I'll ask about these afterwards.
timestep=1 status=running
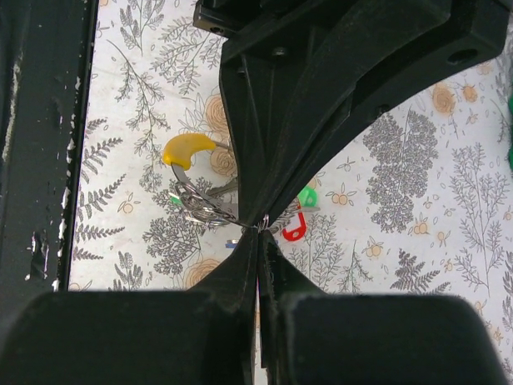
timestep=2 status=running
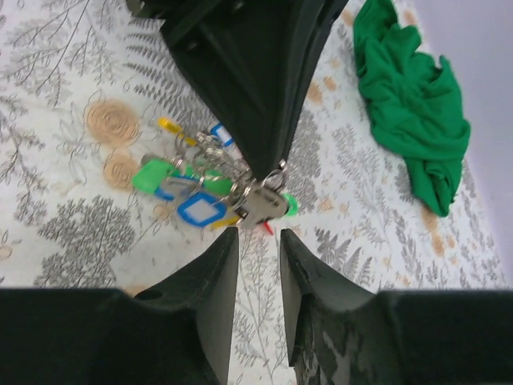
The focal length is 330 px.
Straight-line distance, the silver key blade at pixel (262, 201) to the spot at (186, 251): 11.3 cm.
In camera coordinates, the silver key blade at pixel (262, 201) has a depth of 17.4 cm.
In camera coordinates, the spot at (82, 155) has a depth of 23.8 cm.
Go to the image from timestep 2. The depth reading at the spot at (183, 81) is 30.0 cm.
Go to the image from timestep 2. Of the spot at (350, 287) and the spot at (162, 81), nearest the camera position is the spot at (350, 287).
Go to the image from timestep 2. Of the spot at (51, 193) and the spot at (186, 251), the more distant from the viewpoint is the spot at (186, 251).
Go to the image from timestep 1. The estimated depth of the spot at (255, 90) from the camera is 14.0 cm.
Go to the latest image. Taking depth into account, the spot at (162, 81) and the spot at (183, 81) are 2.1 cm apart.
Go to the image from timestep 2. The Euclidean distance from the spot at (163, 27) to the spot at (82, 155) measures 13.4 cm.
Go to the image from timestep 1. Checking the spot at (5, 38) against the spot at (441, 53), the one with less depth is the spot at (441, 53).
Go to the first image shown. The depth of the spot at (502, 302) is 35.0 cm.
